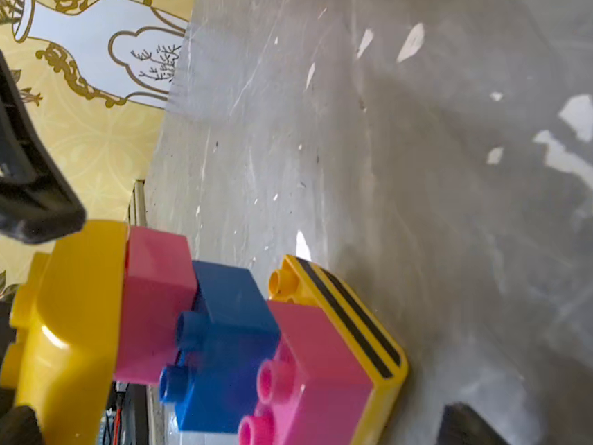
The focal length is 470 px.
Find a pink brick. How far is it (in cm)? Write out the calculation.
Position in the image: (316, 385)
Edges: (258, 390), (361, 414)
Span in the image = √((361 − 258)² + (414 − 390)²) = 106 px
Actual span ≈ 2.3 cm
Distance = focal length × actual span / span in the image = 470 × 2.3 / 106 = 10.2 cm
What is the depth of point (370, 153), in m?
0.133
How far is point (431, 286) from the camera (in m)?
0.104
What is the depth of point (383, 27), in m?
0.139
